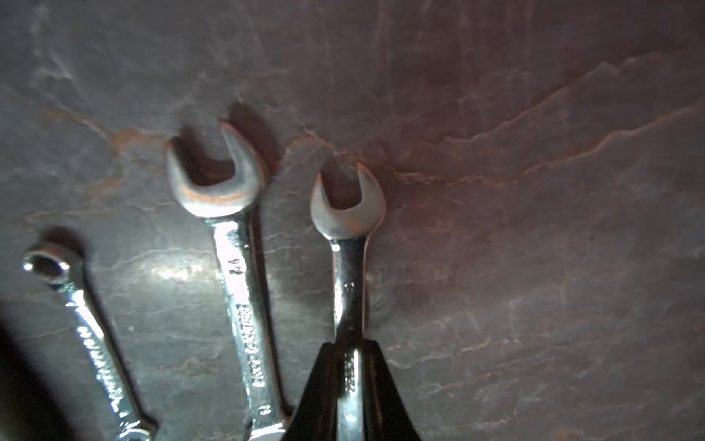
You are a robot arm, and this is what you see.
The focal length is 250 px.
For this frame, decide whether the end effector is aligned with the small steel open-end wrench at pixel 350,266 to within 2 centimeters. Nope.
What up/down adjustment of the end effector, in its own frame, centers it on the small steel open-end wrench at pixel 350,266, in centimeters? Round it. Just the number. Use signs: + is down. -3
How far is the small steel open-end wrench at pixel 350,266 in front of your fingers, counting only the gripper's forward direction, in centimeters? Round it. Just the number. 1
